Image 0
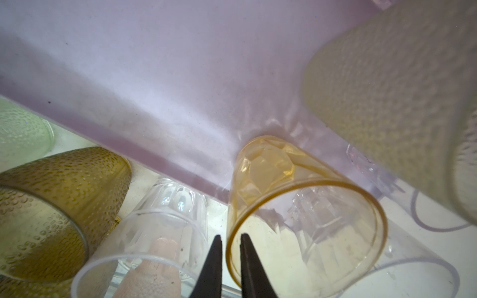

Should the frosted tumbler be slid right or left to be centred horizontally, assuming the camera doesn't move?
Right.
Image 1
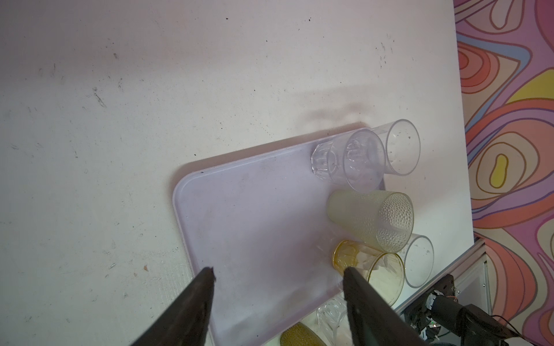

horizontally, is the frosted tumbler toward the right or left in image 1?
Right.
